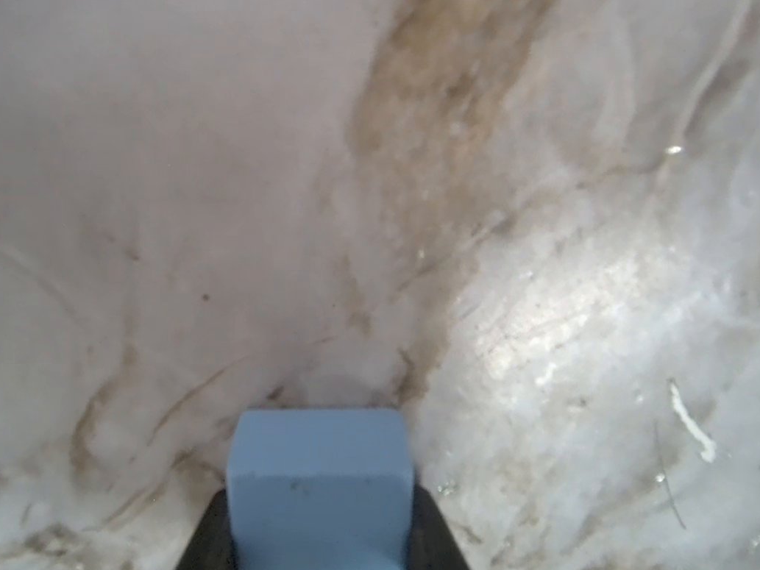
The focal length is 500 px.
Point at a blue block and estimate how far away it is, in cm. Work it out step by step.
Position in the image: (320, 476)
Endpoints: (232, 533), (407, 533)
Apparent size = 407 - 232 = 175 px
True size ≈ 2.7 cm
Depth = focal length · true size / apparent size = 500 · 2.7 / 175 = 7.7 cm
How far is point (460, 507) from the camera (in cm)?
9.4
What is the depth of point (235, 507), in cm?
7.7
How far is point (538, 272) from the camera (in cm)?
7.9
